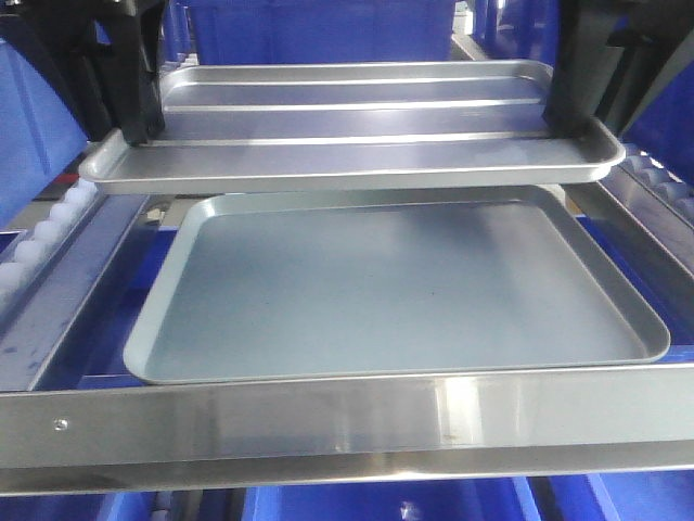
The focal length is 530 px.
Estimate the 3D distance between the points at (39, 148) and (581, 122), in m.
0.550
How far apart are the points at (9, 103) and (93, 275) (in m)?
0.244
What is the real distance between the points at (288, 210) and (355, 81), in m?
0.205
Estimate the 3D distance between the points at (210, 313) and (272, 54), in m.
0.440
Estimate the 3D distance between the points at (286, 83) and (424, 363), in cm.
20.0
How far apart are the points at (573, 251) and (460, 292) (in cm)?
12.0
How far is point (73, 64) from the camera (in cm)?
25.1
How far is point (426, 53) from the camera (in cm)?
70.6
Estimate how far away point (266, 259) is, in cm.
45.0
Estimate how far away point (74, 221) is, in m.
0.548
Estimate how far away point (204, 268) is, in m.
0.443
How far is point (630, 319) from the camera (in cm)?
36.8
